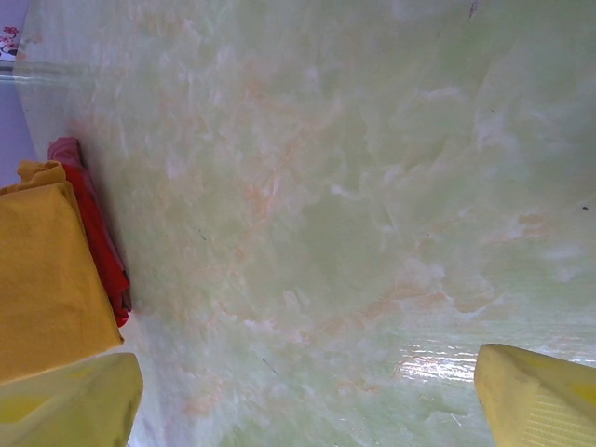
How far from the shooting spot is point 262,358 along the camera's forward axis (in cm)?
28.3

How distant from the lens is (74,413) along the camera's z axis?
0.228 ft

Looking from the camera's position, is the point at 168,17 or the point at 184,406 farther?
the point at 184,406

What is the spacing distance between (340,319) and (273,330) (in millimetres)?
69

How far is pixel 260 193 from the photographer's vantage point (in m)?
0.242

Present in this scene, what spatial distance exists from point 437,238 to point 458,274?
1.8 cm

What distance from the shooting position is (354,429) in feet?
0.751

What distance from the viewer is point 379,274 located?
0.622 ft

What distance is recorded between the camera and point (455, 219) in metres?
0.156

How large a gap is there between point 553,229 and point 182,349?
1.185ft

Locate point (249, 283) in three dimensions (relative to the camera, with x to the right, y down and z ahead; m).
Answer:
(-0.039, 0.045, 0.273)

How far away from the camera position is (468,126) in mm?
144

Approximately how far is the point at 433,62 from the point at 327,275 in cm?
12.4

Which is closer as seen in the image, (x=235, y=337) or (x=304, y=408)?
(x=304, y=408)

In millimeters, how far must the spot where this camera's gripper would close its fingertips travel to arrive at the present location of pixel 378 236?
104

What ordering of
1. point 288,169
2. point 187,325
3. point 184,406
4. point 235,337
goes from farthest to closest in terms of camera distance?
point 184,406 → point 187,325 → point 235,337 → point 288,169

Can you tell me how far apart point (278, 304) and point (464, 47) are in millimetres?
187

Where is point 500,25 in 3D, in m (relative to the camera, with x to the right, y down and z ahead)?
(0.072, -0.072, 0.129)

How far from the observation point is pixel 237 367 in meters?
0.313

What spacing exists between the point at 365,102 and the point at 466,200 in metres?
0.066

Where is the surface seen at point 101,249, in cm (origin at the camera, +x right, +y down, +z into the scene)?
(-24.5, 3.1, 44.2)

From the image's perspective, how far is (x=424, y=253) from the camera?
6.68 inches

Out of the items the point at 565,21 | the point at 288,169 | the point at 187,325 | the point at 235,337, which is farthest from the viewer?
the point at 187,325

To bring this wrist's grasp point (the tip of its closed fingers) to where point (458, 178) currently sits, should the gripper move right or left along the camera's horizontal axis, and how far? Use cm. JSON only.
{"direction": "right", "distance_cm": 6.4}

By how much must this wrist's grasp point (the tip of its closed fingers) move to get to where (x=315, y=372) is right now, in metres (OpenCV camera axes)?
(0.008, 0.063, 0.150)

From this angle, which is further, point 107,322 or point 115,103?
point 107,322

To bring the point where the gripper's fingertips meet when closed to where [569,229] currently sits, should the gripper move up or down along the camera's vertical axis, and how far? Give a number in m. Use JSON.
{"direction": "up", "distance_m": 0.035}
